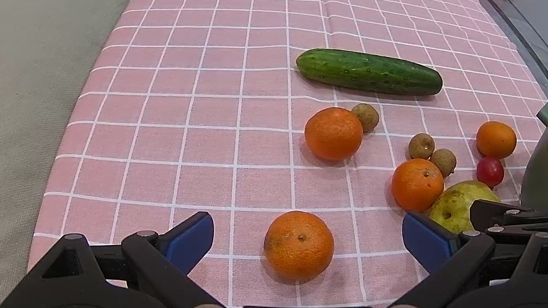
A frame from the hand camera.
- For the orange and the pink checked tablecloth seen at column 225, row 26, which is farther from the camera?
- The pink checked tablecloth.
- Planning a pinch grasp on the orange: how wide is it in m?
- About 0.046 m.
